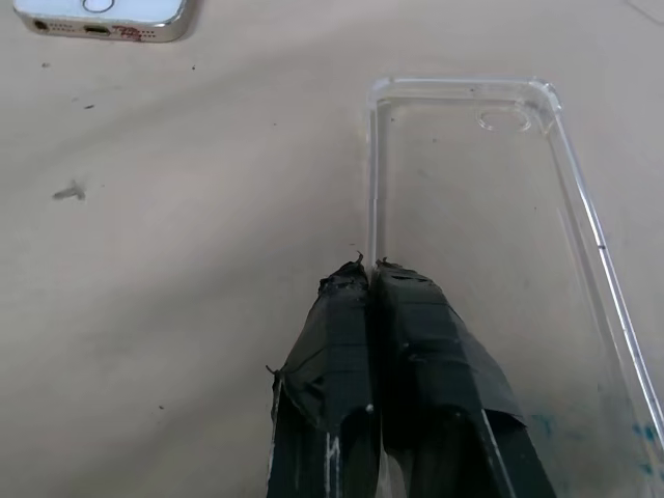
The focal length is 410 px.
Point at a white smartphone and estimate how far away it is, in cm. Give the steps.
Position in the image: (111, 20)
Edge pixels: (23, 21), (188, 21)
Apparent span = 188 − 23 = 165 px
Real span ≈ 5.4 cm
Depth = focal length × real span ÷ apparent span = 410 × 5.4 ÷ 165 = 13.4 cm
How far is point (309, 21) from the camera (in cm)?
14.1
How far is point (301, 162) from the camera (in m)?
0.117
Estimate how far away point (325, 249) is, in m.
0.106
